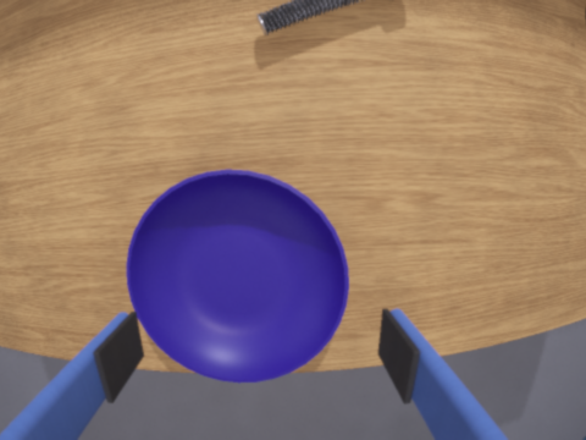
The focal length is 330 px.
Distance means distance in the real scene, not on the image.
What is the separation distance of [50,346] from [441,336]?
0.401 metres

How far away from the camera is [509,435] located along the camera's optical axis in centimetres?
120.0

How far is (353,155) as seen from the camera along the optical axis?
0.252 metres

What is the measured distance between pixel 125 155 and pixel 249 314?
0.552 feet

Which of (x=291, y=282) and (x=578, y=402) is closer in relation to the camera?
(x=291, y=282)

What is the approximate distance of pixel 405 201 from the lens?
258 millimetres

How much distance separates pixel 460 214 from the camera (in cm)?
26.0

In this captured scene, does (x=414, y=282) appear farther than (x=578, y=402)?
No

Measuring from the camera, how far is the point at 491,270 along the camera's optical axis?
0.269 meters

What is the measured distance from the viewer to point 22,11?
21.9 centimetres

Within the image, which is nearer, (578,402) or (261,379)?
(261,379)

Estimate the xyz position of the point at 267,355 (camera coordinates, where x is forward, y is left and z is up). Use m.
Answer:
(0.255, 0.020, -0.110)

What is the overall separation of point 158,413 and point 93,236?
4.008 feet

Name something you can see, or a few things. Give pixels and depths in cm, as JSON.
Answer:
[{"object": "bowl", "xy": [237, 275], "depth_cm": 26.0}]

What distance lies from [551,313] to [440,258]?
0.569 ft

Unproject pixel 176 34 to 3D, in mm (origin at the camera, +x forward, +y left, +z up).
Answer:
(233, 94, 153)

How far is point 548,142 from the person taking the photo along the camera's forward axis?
0.826 feet

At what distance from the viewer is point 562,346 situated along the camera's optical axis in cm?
112.7
